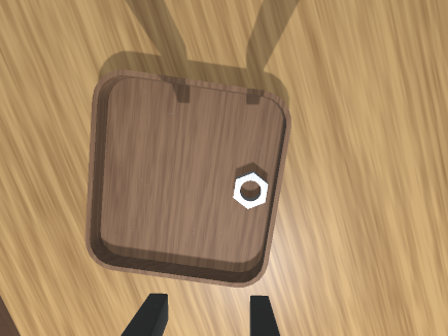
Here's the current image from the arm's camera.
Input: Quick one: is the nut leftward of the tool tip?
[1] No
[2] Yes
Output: 1
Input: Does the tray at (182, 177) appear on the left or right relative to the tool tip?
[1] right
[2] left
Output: 2
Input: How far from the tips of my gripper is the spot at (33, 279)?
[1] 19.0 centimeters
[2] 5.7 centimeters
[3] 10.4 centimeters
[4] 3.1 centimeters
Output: 1
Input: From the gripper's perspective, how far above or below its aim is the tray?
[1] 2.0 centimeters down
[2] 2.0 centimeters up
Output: 2
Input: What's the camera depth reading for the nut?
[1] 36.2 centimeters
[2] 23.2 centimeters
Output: 2
